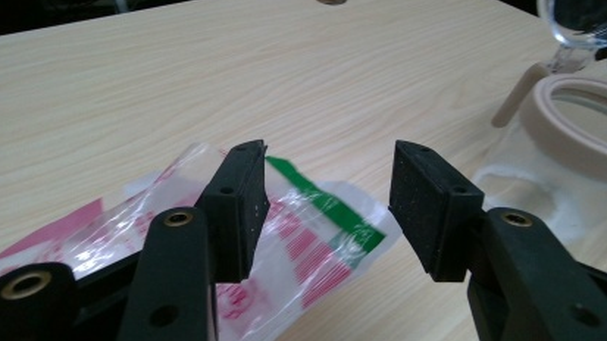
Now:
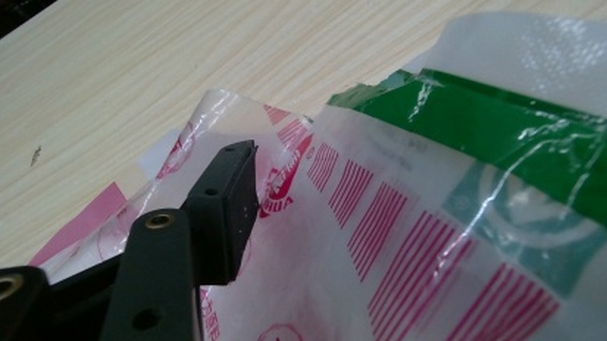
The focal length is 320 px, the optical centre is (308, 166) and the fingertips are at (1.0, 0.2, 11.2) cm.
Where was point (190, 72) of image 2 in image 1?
[148, 133]
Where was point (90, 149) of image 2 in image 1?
[43, 174]
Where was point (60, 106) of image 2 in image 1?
[7, 132]
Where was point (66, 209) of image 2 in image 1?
[11, 221]
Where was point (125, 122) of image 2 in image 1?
[83, 158]
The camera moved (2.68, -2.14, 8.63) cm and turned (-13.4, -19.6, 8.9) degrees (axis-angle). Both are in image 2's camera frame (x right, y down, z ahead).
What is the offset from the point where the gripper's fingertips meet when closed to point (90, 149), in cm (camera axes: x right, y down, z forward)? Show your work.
Match in image 1: (43, 174)
Lens distortion: small
Without the rotation = (43, 174) rotated by (13.4, 19.6, -8.9) degrees = (188, 130)
Parallax in x = 188 - 90 = 98 px
Pixels from centre = 188 - 308 = -120 px
Depth = (focal length * move right - pixels from centre * move ahead) / parallax = (320 * 2.68 - (-120) * 8.63) / 98 = (857.6 - (-1035.6)) / 98 = 1893.2 / 98 = 19.3 cm
Right of the camera: about -13.3 cm
Down from the camera: about -1.1 cm
From the fingertips = (right, down, depth) - fingertips = (-13.3, -1.1, 19.3) - (1.0, 0.2, 11.2) = (-14.3, -1.3, 8.1) cm
Would the fingertips close on that exact spot? no
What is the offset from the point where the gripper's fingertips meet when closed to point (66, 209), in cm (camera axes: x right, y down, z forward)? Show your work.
Match in image 1: (11, 221)
Lens distortion: small
Without the rotation = (11, 221) rotated by (13.4, 19.6, -8.9) degrees = (178, 170)
Parallax in x = 178 - 66 = 112 px
Pixels from centre = 178 - 308 = -130 px
Depth = (focal length * move right - pixels from centre * move ahead) / parallax = (320 * 2.68 - (-130) * 8.63) / 112 = (857.6 - (-1121.9)) / 112 = 1979.5 / 112 = 17.7 cm
Right of the camera = (x - centre x) * depth / focal length = (66 - 308) * 17.7 / 320 = -13.4 cm
Down from the camera = (y - centre y) * depth / focal length = (209 - 166) * 17.7 / 320 = 2.4 cm
From the fingertips = (right, down, depth) - fingertips = (-13.4, 2.4, 17.7) - (1.0, 0.2, 11.2) = (-14.4, 2.2, 6.5) cm
Would the fingertips close on that exact spot? no
